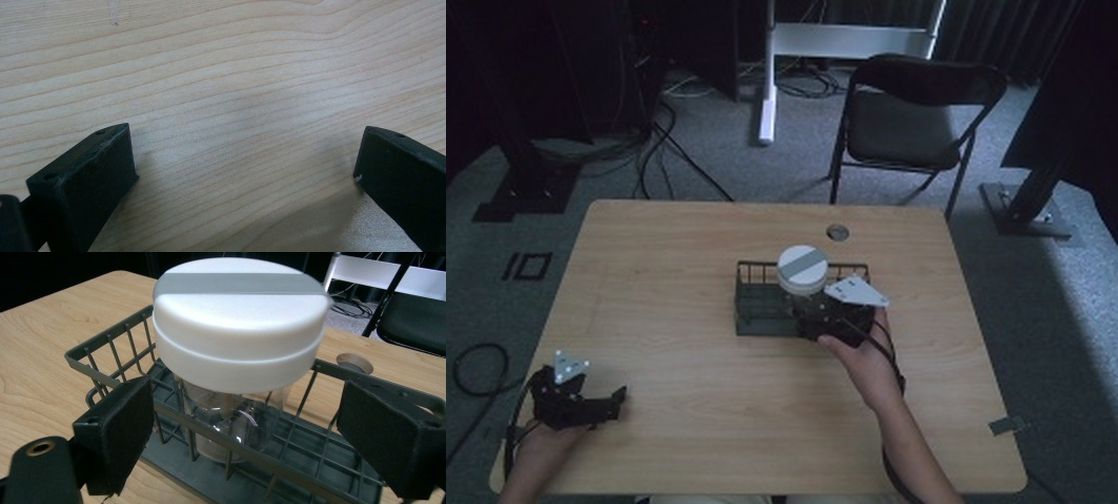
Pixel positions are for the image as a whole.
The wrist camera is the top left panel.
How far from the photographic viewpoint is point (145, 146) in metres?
0.108

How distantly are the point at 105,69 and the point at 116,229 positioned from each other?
0.082 meters

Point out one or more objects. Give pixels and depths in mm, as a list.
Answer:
- wooden table [211,63]: 126 mm

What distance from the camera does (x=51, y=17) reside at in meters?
0.136

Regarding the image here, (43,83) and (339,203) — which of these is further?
(43,83)

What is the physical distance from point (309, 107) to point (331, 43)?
4.5cm

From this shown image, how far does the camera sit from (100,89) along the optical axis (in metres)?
0.119

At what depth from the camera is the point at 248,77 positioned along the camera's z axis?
0.122 meters

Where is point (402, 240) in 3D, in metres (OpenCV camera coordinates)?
(0.056, 0.036, 0.071)

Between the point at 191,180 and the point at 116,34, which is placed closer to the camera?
the point at 191,180

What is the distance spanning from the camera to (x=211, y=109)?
0.114 meters

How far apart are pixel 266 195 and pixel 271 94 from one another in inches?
2.02

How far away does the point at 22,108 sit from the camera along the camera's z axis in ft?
0.377

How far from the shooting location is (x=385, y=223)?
0.084 meters

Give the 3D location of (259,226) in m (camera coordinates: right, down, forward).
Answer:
(0.014, 0.040, 0.091)

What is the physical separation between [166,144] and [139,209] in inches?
1.20

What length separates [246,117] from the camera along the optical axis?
0.371ft
